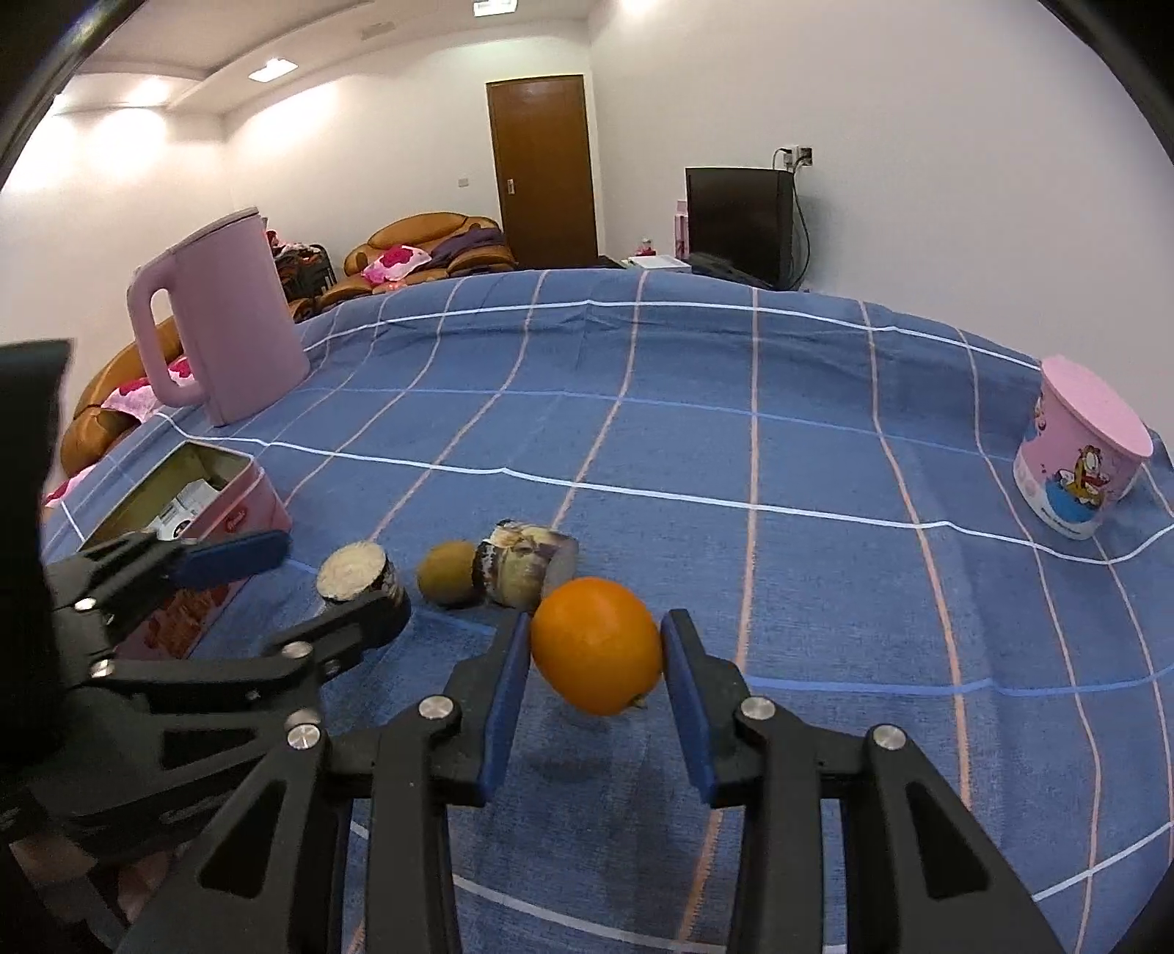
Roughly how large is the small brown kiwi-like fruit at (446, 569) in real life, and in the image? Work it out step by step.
True size ≈ 2.5 cm
Opposite edges: (445, 542), (449, 606)
Size in pixels = √((449 - 445)² + (606 - 542)²) = 64 px
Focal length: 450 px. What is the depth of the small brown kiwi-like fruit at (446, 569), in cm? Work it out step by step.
Depth = focal length × true size / size in pixels = 450 × 2.5 / 64 = 17.6 cm
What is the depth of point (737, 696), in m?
0.080
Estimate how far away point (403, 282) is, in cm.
262.4
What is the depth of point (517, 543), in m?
0.160
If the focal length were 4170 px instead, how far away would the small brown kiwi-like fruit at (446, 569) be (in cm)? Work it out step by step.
Depth = focal length × true size / size in pixels = 4170 × 2.5 / 64 = 162.9 cm
